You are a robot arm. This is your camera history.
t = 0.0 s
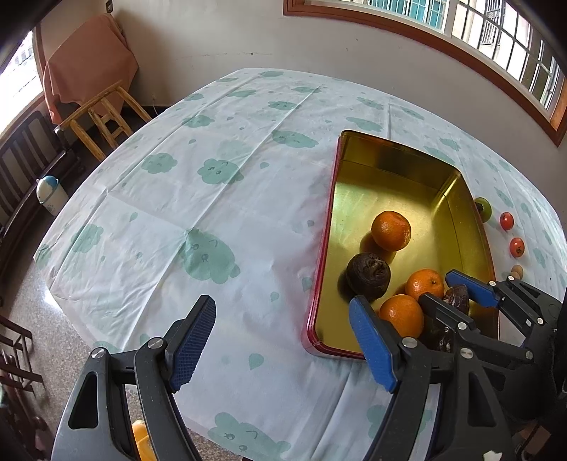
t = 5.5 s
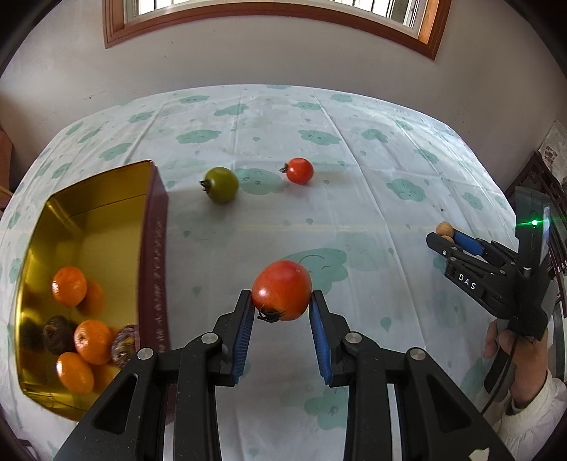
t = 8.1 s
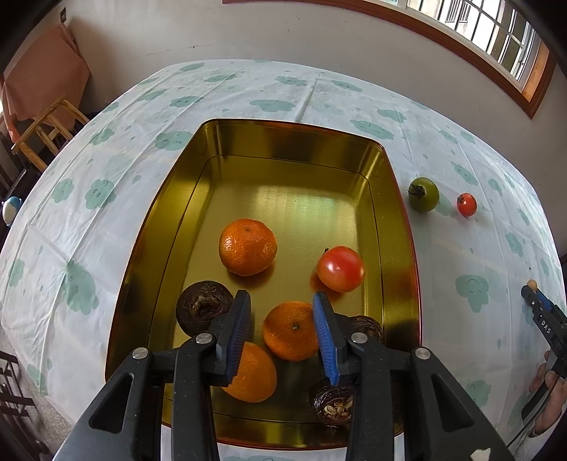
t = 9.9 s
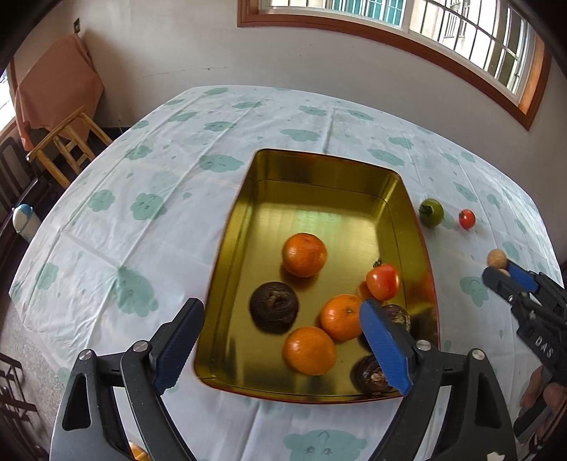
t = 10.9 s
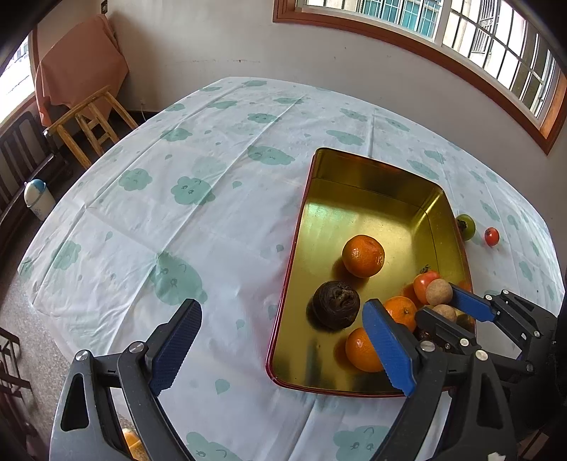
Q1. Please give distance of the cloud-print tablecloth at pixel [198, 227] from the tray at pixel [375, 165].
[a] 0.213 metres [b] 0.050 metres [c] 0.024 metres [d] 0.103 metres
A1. [a]

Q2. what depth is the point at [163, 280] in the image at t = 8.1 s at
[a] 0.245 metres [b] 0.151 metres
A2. [b]

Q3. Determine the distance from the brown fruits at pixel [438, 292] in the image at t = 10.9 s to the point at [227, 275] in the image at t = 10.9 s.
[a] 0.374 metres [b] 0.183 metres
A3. [b]

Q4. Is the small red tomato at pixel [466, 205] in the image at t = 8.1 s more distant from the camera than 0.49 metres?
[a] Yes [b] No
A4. [b]

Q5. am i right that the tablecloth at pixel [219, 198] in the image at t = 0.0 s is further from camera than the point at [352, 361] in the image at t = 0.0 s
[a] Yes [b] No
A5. [a]

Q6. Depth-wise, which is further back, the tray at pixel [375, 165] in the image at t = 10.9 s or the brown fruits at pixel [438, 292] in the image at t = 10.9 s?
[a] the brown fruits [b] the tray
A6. [b]

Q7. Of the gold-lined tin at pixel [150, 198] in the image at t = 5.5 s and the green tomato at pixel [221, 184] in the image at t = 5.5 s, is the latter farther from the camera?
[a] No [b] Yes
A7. [b]

